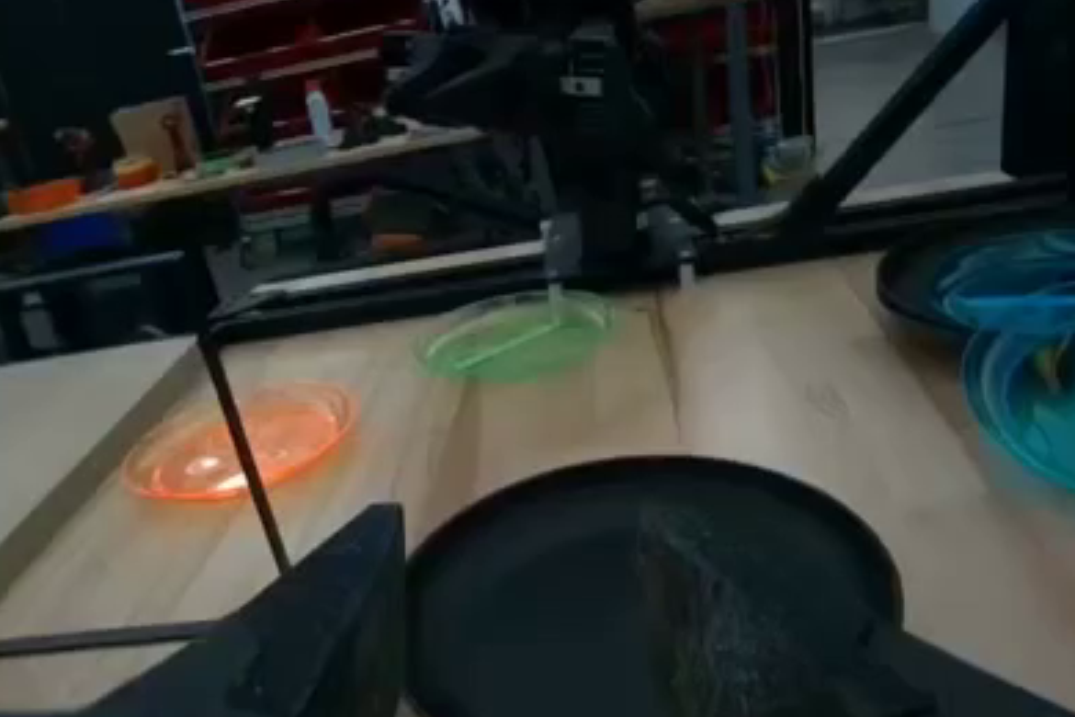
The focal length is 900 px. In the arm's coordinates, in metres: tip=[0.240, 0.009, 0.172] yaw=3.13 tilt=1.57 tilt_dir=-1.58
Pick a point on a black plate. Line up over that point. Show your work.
Black plate: at (533, 688)
Where the gripper would land: below the image
Error right in the image ≈ -0.011 m
Error up in the image ≈ 0.183 m
Image right, in the arm's axes = (cos(yaw), sin(yaw)) = (cos(3.13), sin(3.13)) = (-1.000, 0.012)
Image up, in the arm's axes = (-sin(yaw), cos(yaw)) = (-0.012, -1.000)
Move = error right × image right + error up × image up = -0.011 × (-1.000, 0.012) + 0.183 × (-0.012, -1.000) = (0.009, -0.183) m
Target = tip + move = (0.240, 0.009) + (0.009, -0.183) = (0.249, -0.174) m
Length of the move = √(0.009² + (-0.183)²) = 0.183 m
Lined up before moving (within 0.02 m)? 0.183 ≥ 0.02, so no
